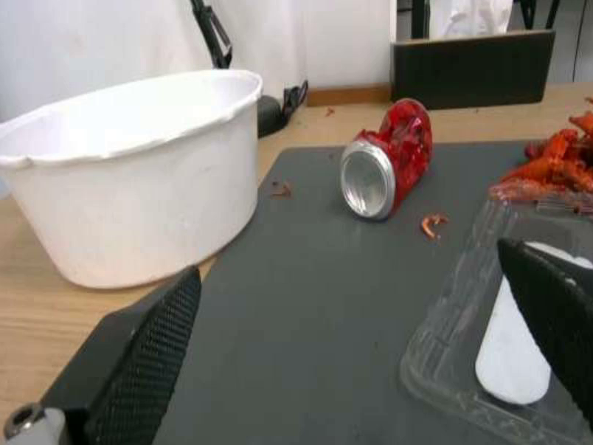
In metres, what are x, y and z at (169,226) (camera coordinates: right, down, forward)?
(-0.095, 0.003, 0.276)

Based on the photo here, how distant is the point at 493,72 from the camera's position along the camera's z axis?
533mm

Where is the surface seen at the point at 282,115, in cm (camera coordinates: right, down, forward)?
(-2.2, -12.8, 58.5)

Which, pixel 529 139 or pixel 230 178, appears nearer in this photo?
pixel 230 178

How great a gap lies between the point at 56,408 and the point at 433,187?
342mm

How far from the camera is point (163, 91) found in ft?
1.409

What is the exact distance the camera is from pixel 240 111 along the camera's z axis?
280 mm

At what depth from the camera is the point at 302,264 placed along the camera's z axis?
0.285 meters

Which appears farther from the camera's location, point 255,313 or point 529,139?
point 529,139

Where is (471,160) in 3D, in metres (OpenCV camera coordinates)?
(0.196, -0.052, 0.395)

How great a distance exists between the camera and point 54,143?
358 millimetres

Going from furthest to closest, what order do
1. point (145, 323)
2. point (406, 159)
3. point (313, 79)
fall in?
point (313, 79)
point (406, 159)
point (145, 323)

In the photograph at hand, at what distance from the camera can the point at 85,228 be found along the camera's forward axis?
261 mm

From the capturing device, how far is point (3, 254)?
36.9cm

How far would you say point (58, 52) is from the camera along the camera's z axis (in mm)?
794

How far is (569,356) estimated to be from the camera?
0.084 m

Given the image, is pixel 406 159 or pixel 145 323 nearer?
pixel 145 323

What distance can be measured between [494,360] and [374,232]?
0.134 meters

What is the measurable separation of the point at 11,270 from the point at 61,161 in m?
0.169

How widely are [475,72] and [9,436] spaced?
60.4 cm

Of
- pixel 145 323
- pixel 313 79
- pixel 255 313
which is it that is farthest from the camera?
pixel 313 79

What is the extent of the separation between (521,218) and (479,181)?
0.077 meters

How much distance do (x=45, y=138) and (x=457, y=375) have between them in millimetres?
379
